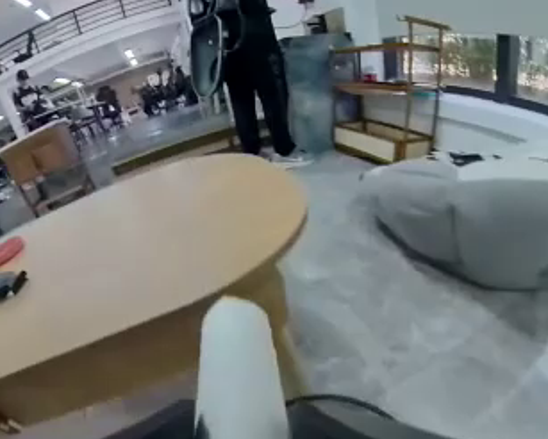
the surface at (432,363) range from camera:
526 millimetres.
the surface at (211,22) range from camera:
1348 millimetres.
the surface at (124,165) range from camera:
2216 millimetres.
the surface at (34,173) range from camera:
1852 millimetres.
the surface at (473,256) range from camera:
607 millimetres.
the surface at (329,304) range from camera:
741 millimetres.
